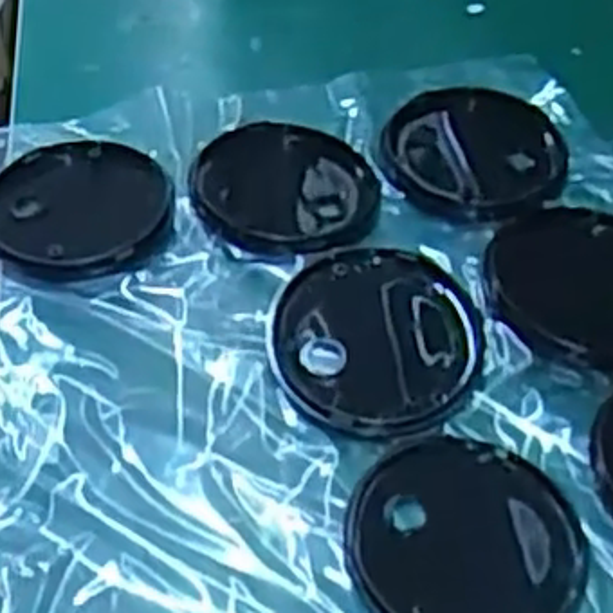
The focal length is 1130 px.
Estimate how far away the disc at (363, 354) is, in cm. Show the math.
Endpoints: (268, 342), (484, 342)
Physical size ~ 7.9 cm
Size in the image = 484 - 268 = 216 px
Depth = focal length * physical size / size in the image = 1130 * 7.9 / 216 = 41.3 cm
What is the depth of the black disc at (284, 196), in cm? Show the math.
Endpoints: (190, 188), (380, 188)
Physical size ~ 7.8 cm
Size in the image = 380 - 190 = 190 px
Depth = focal length * physical size / size in the image = 1130 * 7.8 / 190 = 46.4 cm
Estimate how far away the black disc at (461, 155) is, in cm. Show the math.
Endpoints: (377, 155), (569, 155)
Physical size ~ 8.1 cm
Size in the image = 569 - 377 = 192 px
Depth = focal length * physical size / size in the image = 1130 * 8.1 / 192 = 47.7 cm
